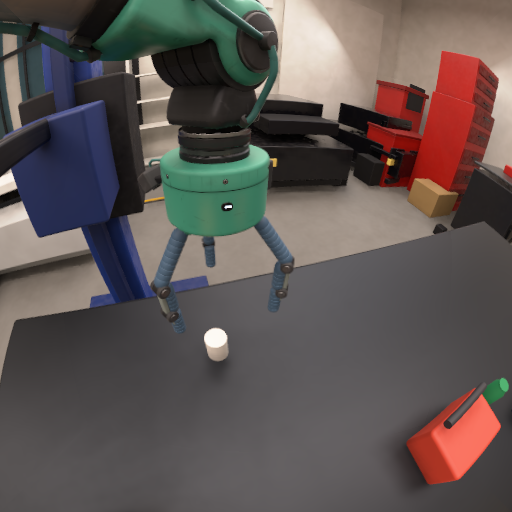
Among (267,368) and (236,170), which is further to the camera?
(267,368)

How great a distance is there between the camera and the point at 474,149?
223.2 cm

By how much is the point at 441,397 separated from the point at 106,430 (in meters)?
0.59

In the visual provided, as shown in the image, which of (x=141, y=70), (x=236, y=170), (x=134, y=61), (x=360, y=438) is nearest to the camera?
(x=236, y=170)

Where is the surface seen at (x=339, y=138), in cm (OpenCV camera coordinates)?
(134.9, -189.8, 356.8)

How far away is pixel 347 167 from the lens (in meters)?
2.60

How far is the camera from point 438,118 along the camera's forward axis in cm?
235.3

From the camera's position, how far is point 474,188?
1.72 m

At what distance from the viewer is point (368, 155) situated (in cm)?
314.2

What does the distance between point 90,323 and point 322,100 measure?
16.097ft

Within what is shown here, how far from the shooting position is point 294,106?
2.51 m

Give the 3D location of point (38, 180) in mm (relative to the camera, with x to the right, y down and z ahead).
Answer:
(-485, -168, 388)

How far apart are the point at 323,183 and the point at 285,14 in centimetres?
308.3

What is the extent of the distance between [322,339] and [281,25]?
465.9 centimetres

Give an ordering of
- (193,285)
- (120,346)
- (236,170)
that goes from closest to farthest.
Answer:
(236,170), (120,346), (193,285)

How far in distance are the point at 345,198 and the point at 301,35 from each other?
3.05m

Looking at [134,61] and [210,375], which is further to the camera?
[134,61]

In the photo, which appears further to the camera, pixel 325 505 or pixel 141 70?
pixel 141 70

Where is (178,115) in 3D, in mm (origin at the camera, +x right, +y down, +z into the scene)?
(-61, -111, 168)

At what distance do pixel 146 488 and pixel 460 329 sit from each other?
2.291 ft

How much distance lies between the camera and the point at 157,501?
8.04 inches

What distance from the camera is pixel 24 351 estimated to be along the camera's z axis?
33.9 centimetres

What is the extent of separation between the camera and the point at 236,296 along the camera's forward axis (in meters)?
0.51
